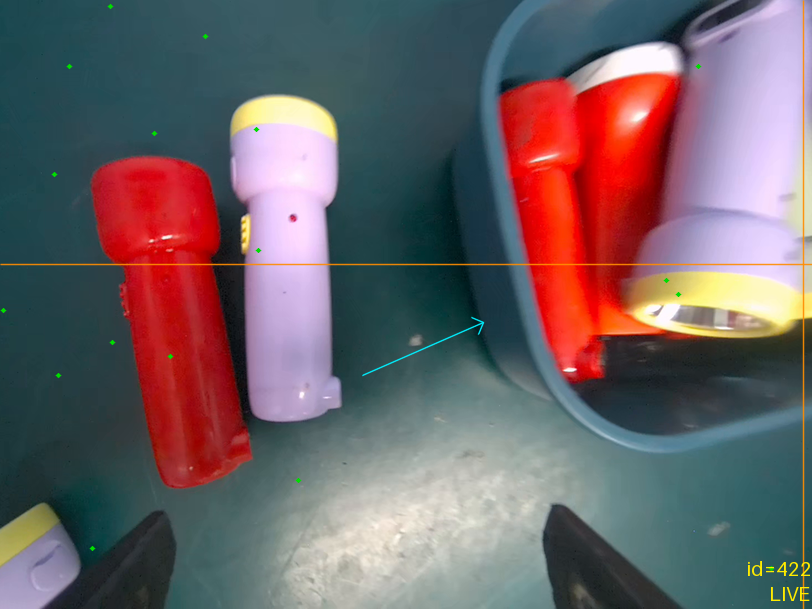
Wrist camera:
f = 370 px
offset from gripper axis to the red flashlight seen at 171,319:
Left: 7.2 centimeters, up: 1.4 centimeters.
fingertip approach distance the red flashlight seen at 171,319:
6.1 centimeters.
